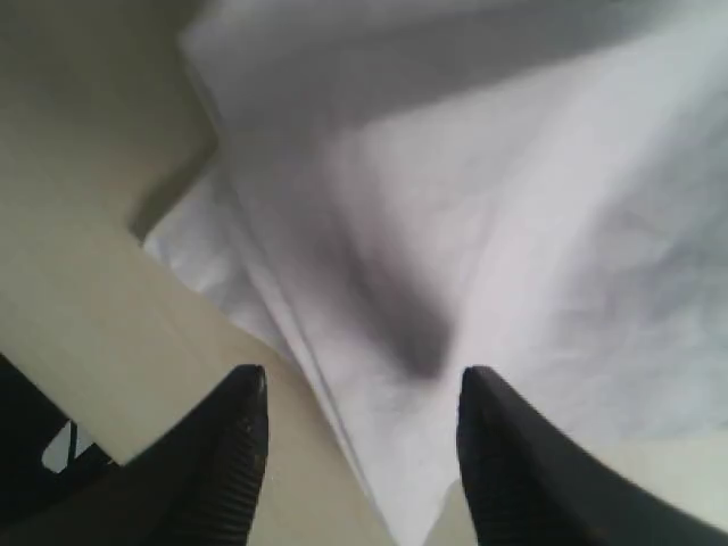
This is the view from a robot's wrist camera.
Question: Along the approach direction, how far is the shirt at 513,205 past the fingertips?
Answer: around 4.5cm

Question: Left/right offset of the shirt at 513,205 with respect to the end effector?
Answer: 4.2cm right

